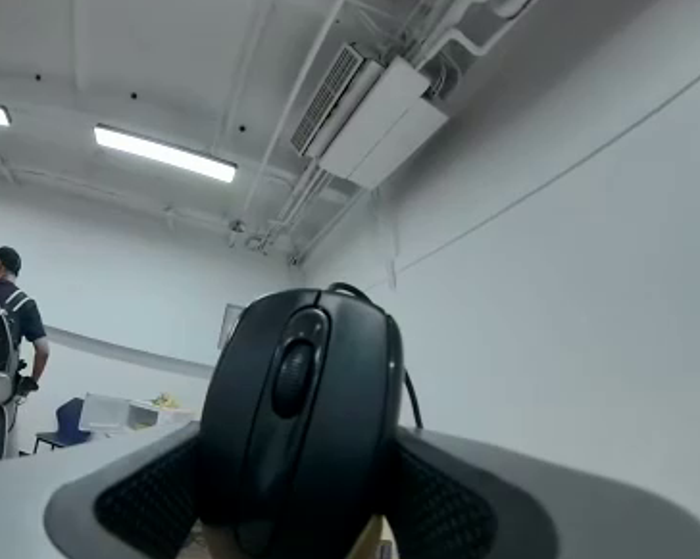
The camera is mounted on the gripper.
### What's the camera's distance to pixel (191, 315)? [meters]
Somewhere near 2.821 m.

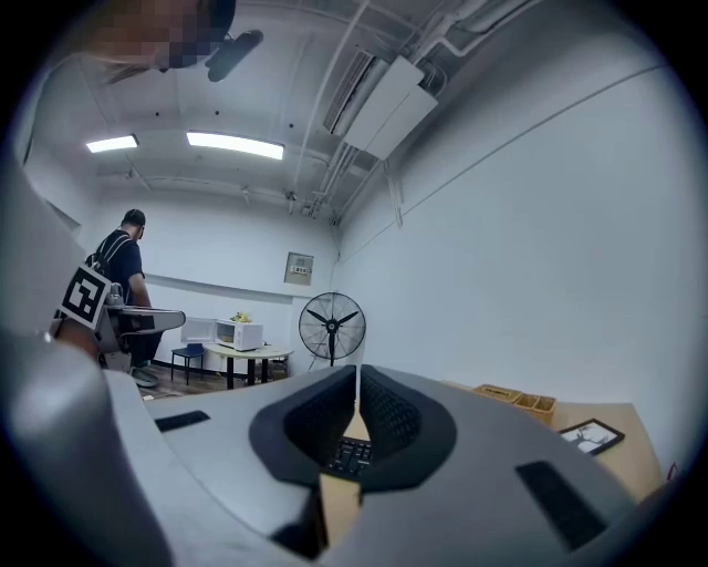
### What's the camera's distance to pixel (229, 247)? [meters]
Somewhere near 2.288 m.

